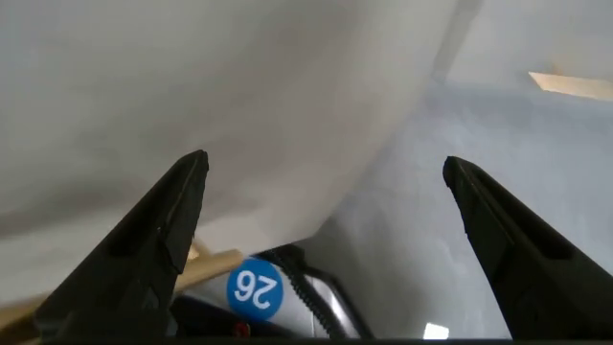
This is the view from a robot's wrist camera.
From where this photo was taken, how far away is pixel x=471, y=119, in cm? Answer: 70.4 centimeters
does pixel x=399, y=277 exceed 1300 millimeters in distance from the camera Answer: nope
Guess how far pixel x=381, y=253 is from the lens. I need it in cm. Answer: 72.2 centimeters
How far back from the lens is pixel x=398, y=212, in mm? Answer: 723 millimeters
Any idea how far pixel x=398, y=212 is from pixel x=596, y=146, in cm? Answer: 42.4 centimeters
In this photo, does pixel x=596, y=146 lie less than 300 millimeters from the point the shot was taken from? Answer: nope
